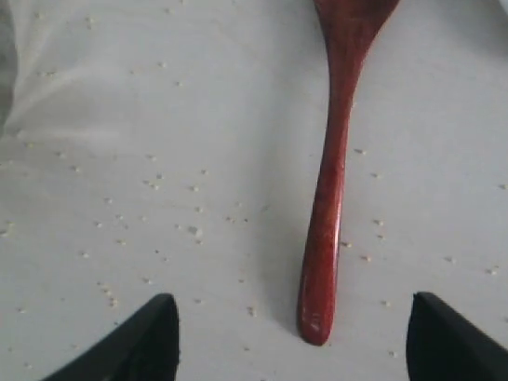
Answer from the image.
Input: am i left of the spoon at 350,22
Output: Yes
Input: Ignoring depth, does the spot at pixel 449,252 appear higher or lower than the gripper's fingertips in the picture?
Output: Higher
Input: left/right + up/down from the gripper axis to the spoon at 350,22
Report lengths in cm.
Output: Right: 2.2 cm, up: 7.5 cm
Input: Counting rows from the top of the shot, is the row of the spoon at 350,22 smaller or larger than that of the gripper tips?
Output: Smaller
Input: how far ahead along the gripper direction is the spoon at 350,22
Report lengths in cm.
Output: Approx. 8.6 cm
